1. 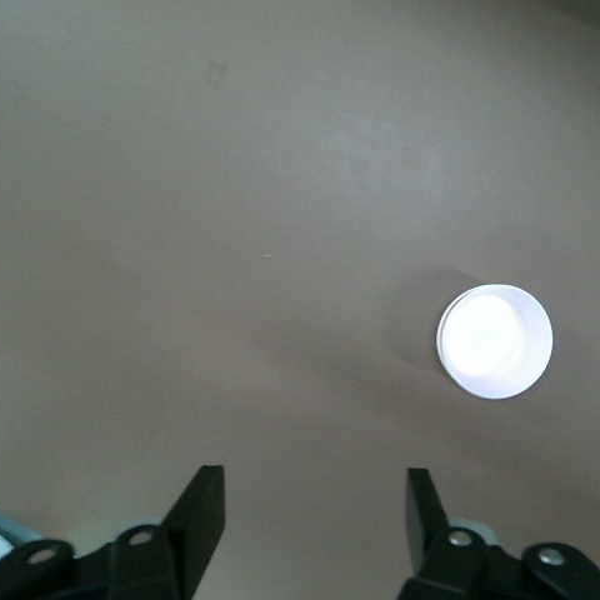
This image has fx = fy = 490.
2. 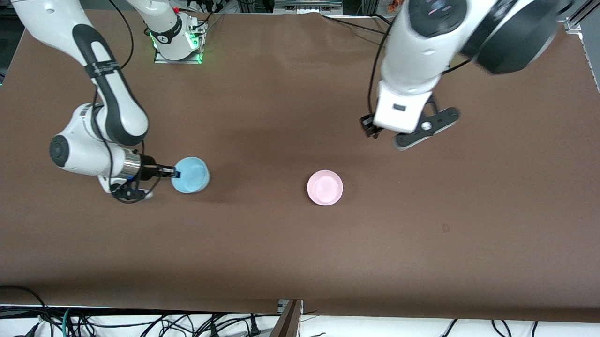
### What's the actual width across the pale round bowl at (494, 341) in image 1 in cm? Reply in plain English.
It's about 12.7cm across.

